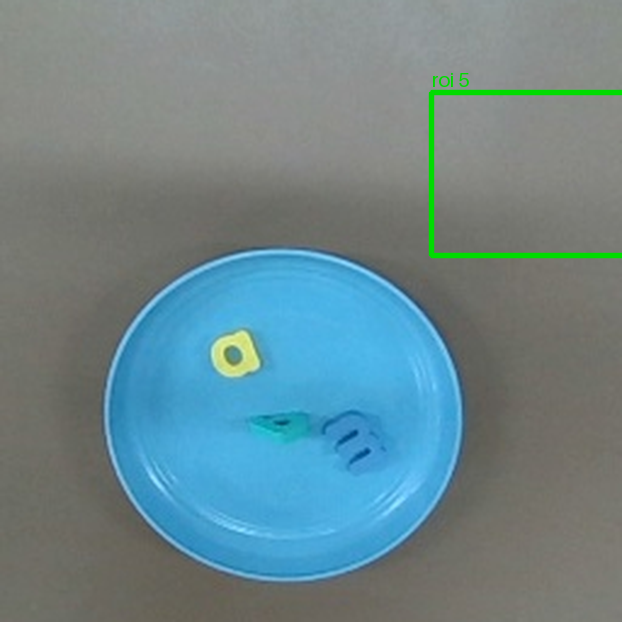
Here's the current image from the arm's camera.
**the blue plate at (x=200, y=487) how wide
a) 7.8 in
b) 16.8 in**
a)

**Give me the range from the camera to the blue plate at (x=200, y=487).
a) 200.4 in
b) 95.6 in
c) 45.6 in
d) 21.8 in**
d)

